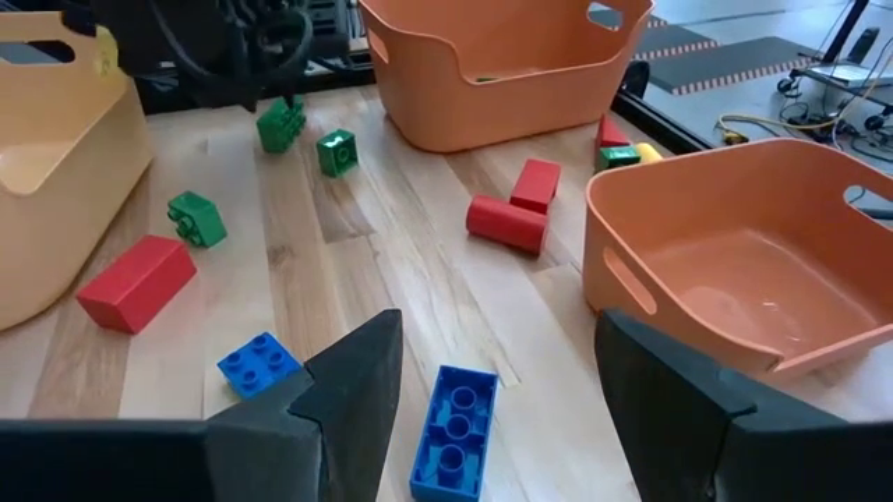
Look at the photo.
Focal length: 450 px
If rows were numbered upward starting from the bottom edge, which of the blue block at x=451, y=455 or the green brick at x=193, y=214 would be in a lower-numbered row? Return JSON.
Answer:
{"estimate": "the blue block"}
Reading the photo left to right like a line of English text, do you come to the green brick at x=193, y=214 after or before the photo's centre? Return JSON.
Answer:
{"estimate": "before"}
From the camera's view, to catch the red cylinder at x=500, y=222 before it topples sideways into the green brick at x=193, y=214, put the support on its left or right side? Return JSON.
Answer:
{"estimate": "left"}
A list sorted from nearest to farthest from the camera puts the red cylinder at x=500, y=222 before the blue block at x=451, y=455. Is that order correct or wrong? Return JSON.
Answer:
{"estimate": "wrong"}
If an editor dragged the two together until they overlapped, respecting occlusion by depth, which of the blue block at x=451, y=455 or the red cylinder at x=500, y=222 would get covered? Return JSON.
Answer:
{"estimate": "the red cylinder"}
